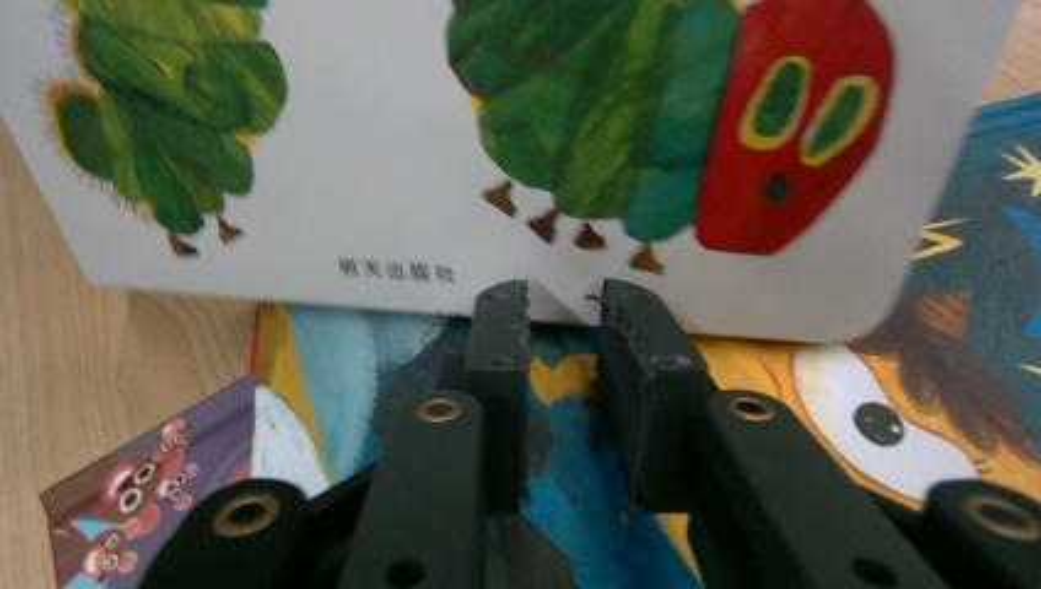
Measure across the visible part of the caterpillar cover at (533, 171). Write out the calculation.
Physical span ≈ 17.9 cm
Endpoints: (35, 171), (948, 171)
Apparent span = 948 - 35 = 913 px
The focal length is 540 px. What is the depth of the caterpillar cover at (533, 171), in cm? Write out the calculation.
Distance = focal length × physical span / apparent span = 540 × 17.9 / 913 = 10.6 cm
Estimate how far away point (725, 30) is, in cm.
8.4
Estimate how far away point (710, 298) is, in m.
0.103
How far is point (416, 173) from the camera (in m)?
0.102
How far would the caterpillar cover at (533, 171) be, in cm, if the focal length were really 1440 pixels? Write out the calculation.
Distance = focal length × physical span / apparent span = 1440 × 17.9 / 913 = 28.2 cm
